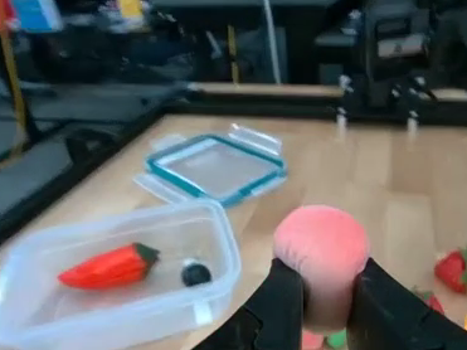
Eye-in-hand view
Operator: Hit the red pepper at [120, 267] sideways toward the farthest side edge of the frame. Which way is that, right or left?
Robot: right
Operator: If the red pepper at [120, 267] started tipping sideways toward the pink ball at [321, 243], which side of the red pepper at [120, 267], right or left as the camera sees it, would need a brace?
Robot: right
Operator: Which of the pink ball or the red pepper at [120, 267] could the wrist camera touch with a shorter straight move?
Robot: the pink ball
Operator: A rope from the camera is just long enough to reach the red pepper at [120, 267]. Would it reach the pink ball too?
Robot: yes
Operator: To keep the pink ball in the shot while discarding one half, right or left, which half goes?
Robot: left
